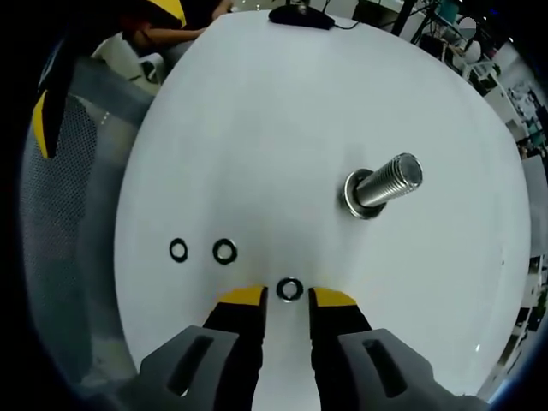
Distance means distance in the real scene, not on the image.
spatial distance pixel <347, 131> to pixel <300, 139>:
1.7 in
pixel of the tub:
Not found
estimated 3D distance, pixel <168, 84> to the small washer at <290, 288>:
10.5 in
